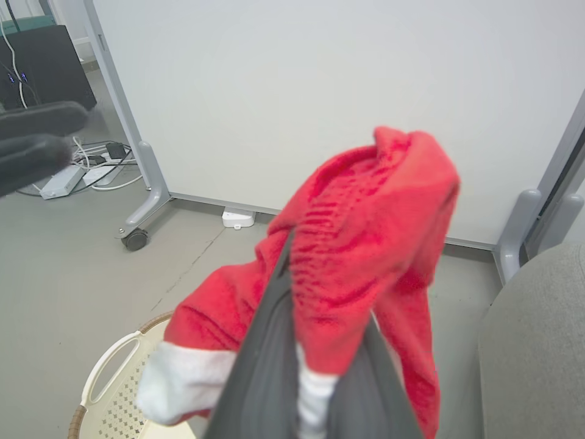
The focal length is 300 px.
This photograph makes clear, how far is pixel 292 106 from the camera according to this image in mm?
626

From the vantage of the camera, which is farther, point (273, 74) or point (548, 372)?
point (273, 74)

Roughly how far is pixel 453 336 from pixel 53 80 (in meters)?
2.136

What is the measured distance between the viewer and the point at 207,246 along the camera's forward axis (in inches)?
33.48

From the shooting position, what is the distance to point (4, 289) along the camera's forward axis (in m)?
0.782

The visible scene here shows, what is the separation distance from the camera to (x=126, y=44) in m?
0.670

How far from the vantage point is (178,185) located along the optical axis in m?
0.907

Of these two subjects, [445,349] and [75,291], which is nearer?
[445,349]

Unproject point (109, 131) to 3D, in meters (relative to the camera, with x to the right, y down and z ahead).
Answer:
(-0.933, -0.452, 1.569)

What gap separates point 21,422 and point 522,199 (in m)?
1.039

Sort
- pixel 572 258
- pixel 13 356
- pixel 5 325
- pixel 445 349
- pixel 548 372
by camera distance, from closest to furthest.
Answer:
pixel 548 372, pixel 572 258, pixel 445 349, pixel 13 356, pixel 5 325

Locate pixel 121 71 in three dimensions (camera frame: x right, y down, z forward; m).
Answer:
(-0.406, -0.352, 0.721)

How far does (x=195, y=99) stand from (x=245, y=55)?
0.174m

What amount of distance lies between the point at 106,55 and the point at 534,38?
86.4 centimetres

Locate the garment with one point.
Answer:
(367, 214)

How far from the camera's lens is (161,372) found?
99 mm

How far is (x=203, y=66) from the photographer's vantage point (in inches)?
25.20

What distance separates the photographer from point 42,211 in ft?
3.434
